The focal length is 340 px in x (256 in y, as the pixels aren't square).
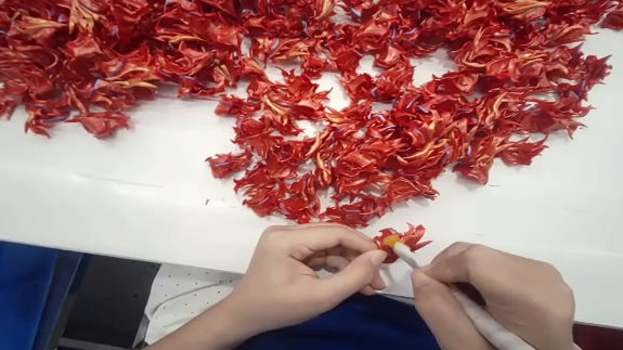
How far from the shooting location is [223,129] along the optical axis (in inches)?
11.07

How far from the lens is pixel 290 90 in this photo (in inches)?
10.84

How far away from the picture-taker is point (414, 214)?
266mm

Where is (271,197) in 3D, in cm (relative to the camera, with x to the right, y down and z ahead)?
(-3.0, 2.3, 25.7)

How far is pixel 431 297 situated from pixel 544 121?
222 millimetres

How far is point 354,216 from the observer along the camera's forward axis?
0.249m

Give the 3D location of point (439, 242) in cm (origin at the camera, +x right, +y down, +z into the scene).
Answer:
(10.1, 7.0, 26.3)

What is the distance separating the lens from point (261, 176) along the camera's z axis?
0.258 m

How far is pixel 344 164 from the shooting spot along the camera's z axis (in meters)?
0.246

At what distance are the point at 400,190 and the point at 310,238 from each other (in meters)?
0.082

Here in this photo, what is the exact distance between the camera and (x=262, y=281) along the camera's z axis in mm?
207

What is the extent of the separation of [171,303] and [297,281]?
0.746 feet

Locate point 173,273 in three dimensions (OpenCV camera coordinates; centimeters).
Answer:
(-14.4, 13.8, 36.4)

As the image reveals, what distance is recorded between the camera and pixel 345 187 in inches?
9.83

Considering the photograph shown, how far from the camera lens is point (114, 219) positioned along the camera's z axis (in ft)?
0.888

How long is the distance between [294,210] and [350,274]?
0.073 metres
